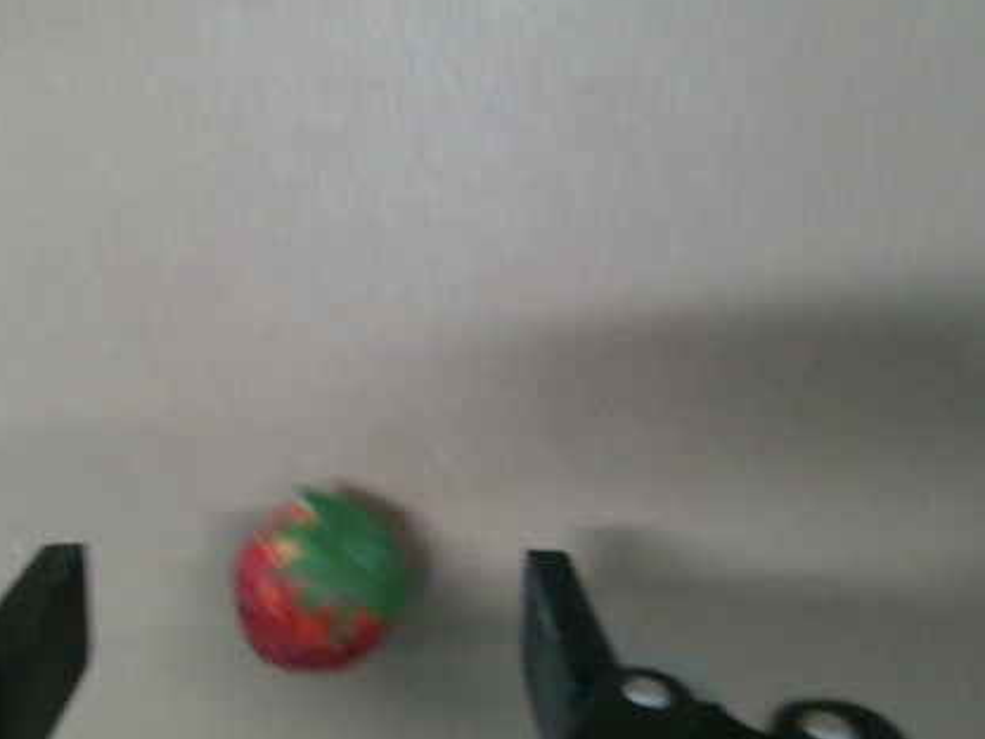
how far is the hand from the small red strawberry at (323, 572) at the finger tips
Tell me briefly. Estimated at 0.9 cm.
